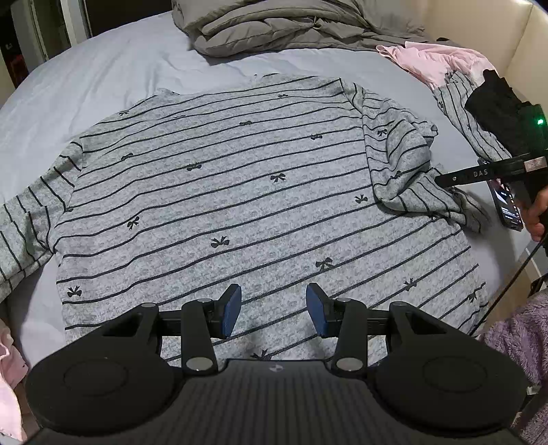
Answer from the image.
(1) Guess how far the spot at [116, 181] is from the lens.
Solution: 27.6 centimetres
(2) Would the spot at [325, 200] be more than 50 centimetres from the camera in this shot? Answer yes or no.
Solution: no
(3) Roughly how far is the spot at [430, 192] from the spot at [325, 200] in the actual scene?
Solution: 15.1 centimetres
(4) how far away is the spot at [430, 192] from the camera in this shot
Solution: 29.6 centimetres
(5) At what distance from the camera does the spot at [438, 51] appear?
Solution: 55.4 centimetres
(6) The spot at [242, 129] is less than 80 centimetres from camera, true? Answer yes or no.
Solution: yes
